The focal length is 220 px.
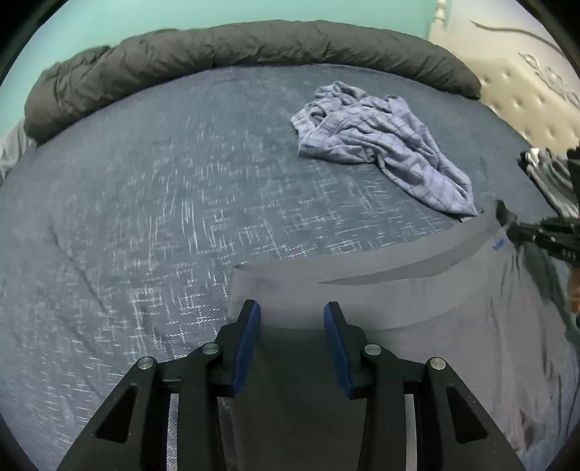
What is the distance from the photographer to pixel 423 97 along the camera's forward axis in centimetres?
44.8

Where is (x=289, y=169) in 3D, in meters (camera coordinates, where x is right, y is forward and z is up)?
(-0.001, 0.198, 0.074)

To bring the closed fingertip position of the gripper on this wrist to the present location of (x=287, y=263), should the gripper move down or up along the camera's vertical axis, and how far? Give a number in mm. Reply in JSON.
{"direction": "up", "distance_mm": 26}

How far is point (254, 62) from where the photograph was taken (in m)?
0.429

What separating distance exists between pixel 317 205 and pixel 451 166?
6.97 inches

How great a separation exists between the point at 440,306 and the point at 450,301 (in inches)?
0.45

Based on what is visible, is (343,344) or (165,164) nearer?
(343,344)

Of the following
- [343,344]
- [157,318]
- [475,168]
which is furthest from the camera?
[475,168]

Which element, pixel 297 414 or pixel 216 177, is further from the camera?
pixel 216 177

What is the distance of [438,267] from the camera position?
0.152 meters

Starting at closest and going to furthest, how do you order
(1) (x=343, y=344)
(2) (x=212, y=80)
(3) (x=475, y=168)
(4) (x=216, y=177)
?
(1) (x=343, y=344) < (4) (x=216, y=177) < (3) (x=475, y=168) < (2) (x=212, y=80)

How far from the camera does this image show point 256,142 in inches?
8.70

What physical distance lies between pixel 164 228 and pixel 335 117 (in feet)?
0.665

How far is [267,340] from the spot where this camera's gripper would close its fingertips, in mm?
23

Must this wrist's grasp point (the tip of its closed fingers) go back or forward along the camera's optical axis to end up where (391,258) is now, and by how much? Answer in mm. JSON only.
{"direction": "forward", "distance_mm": 22}

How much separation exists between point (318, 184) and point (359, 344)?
0.143 m

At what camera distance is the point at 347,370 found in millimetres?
70

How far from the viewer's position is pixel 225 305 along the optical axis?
127 mm

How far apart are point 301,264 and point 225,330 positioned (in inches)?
2.70

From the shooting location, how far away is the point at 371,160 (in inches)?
8.25

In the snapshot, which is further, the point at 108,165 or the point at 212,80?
the point at 212,80

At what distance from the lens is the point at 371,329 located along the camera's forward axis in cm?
12.5

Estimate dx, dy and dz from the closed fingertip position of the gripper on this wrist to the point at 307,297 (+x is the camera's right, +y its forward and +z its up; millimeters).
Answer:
(11, 2, 7)

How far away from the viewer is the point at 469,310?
0.435 feet

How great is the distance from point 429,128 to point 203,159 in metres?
0.387

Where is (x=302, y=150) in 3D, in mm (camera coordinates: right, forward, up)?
(12, 209, 99)

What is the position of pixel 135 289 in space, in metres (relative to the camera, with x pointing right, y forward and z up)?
(-0.102, 0.123, -0.026)
